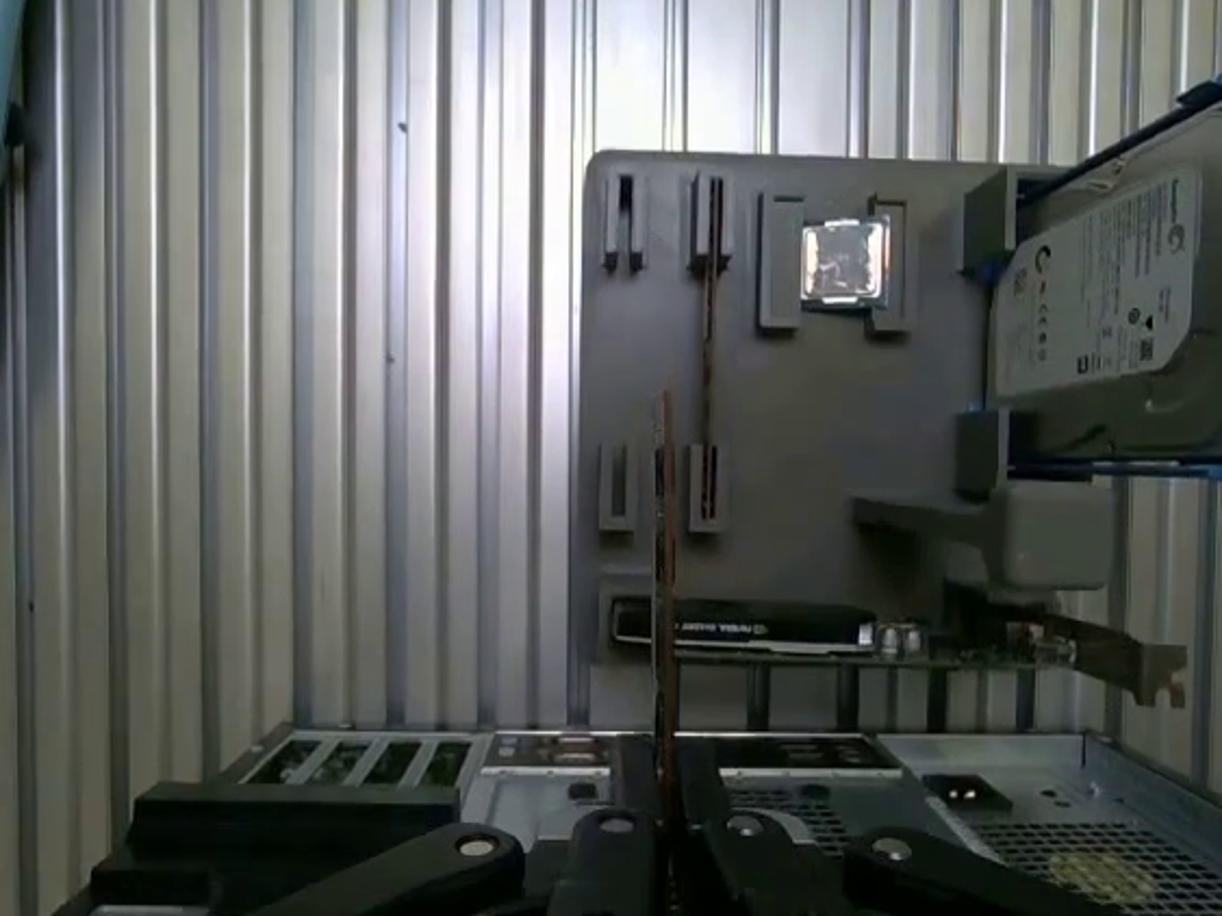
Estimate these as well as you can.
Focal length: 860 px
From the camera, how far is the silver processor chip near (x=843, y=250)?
34.9 cm
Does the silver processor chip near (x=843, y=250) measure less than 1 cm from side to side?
no
